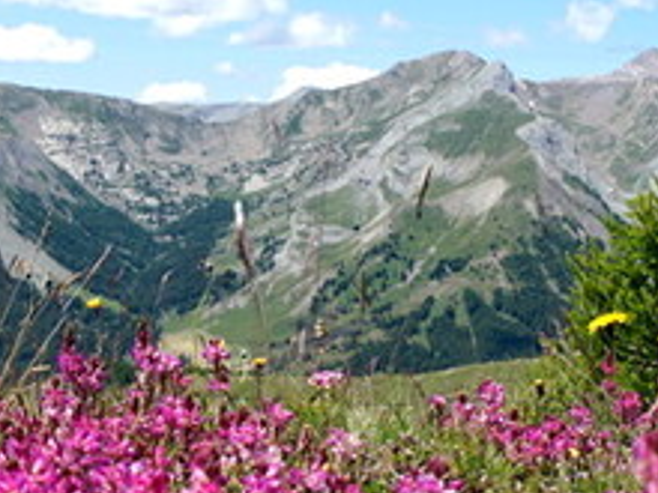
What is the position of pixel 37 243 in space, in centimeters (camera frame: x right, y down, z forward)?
(-185, -2, 900)

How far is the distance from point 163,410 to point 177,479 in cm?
66

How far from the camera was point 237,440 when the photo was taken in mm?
5598

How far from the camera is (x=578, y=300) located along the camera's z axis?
21.5 m

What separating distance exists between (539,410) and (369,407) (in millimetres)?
1292

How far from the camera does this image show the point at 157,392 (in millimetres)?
7019

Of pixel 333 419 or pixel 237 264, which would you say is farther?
pixel 333 419

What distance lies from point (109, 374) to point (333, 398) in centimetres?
298

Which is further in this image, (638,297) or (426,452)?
(638,297)

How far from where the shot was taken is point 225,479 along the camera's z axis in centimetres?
529

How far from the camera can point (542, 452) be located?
8.14 m

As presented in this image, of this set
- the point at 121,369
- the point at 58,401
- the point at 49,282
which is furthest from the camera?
the point at 121,369

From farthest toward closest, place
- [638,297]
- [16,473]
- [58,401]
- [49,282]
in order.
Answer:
1. [638,297]
2. [49,282]
3. [58,401]
4. [16,473]

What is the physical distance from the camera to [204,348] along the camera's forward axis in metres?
7.09

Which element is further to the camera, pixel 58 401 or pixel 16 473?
pixel 58 401

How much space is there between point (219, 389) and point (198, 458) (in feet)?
4.81

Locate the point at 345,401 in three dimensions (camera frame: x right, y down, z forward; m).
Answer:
(0.11, 1.19, 11.11)

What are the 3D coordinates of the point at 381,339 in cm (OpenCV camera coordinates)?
(33, 61, 963)

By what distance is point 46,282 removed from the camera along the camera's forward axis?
8.04 metres

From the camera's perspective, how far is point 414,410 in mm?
11172

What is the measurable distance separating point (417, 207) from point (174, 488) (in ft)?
12.2

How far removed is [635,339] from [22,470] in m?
16.5

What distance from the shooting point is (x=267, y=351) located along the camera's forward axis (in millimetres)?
8084
